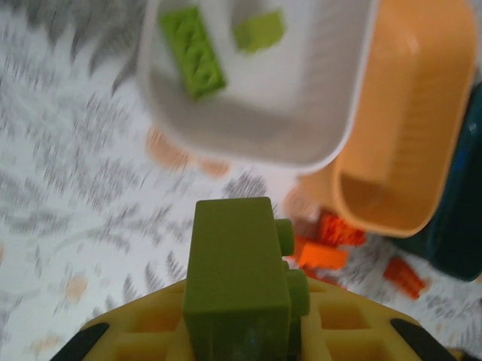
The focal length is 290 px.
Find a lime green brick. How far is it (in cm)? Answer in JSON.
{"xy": [183, 26], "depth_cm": 21.4}
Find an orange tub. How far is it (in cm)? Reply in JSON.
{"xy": [384, 183], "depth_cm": 35.9}
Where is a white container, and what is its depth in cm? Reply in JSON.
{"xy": [283, 112], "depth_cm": 27.6}
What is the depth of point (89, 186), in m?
0.213
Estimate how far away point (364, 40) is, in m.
0.227
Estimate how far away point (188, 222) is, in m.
0.253
